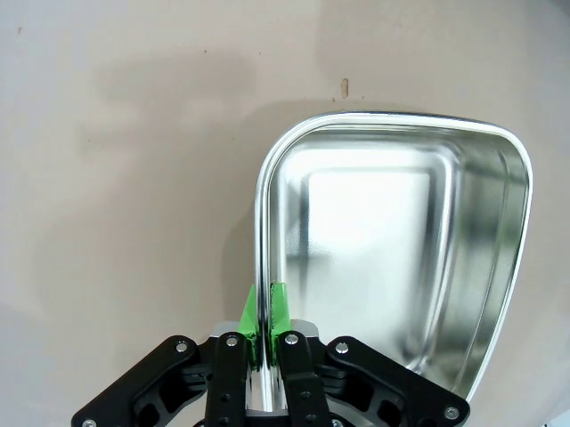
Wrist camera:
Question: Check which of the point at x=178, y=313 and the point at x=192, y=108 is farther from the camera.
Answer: point at x=178, y=313

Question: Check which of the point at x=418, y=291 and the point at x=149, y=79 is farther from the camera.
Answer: point at x=418, y=291

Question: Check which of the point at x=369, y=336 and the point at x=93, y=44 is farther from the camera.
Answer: point at x=369, y=336

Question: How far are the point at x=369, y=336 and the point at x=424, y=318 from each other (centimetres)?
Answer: 3.9

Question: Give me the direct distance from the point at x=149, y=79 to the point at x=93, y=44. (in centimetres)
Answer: 4.1

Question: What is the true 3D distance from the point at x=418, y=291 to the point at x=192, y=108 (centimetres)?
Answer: 16.6

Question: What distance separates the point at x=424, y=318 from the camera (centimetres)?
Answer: 19.2

